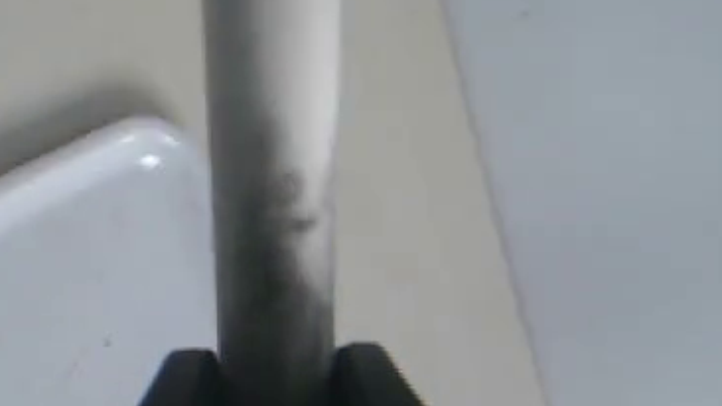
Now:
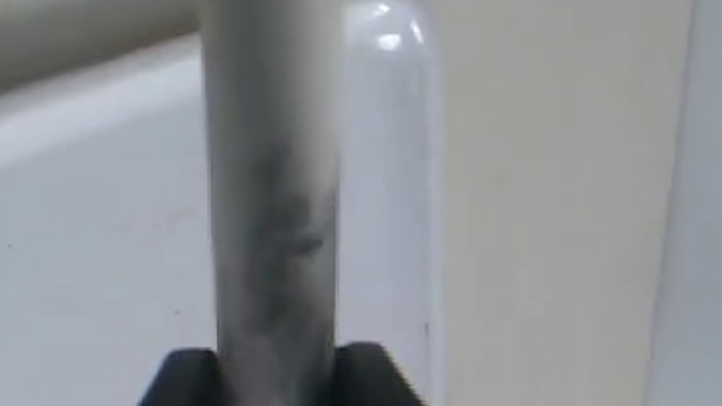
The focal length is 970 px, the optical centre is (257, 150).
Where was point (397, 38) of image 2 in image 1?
[155, 158]
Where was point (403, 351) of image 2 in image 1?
out of view
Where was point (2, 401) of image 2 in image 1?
out of view
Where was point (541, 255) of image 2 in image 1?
[378, 306]
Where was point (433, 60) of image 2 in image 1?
[206, 165]
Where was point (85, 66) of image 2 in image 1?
out of view
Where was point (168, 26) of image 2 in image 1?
out of view
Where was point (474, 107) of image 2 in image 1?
hidden
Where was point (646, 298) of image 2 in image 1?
[509, 326]
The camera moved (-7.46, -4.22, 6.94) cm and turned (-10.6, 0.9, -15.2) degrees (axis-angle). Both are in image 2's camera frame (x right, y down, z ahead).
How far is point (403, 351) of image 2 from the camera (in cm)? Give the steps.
In image 1: out of view, so can't triangulate
Depth by eye: about 33.9 cm
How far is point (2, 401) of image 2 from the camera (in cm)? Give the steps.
In image 1: out of view, so can't triangulate
Depth by eye: about 23.5 cm
